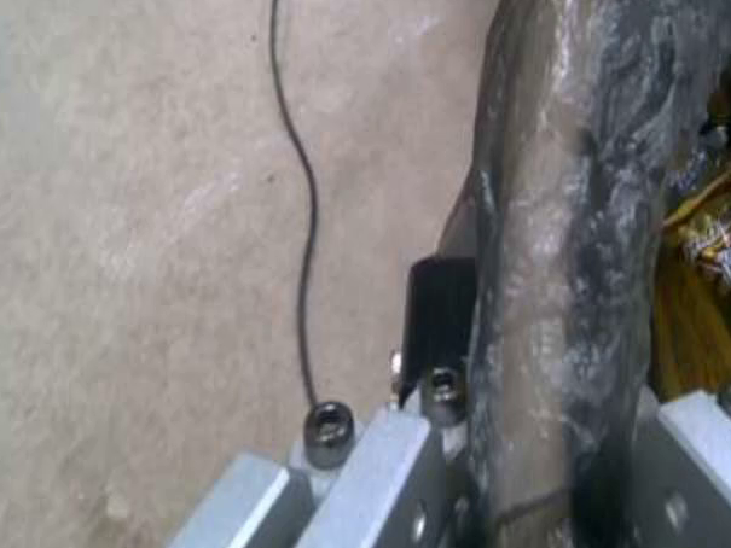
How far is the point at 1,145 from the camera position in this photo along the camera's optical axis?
71.5 centimetres

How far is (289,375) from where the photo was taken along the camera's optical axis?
0.541 meters

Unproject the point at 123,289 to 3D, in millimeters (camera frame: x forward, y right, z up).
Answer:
(602, -229, -9)

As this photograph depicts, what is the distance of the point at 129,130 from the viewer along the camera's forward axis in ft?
2.317

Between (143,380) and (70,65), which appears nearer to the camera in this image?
(143,380)

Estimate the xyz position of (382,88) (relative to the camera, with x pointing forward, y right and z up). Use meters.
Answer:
(0.700, 0.021, 0.167)

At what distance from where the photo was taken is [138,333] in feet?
1.895

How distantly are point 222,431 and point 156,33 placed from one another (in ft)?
1.473

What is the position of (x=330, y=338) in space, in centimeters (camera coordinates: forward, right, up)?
(55.4, -3.0, -4.4)

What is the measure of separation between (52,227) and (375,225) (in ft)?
1.089

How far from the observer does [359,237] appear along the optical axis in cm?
60.3

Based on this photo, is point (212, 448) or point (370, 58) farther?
point (370, 58)

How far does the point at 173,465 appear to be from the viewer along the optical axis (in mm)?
518

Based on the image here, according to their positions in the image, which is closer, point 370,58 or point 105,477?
point 105,477

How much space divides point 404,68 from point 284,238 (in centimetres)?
22.8

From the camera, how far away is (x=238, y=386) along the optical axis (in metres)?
0.543

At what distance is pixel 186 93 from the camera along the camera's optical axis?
2.383 feet

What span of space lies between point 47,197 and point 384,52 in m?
0.392

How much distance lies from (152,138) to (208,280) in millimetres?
179

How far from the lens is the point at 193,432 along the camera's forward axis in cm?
52.9

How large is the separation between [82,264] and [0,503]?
0.587 ft
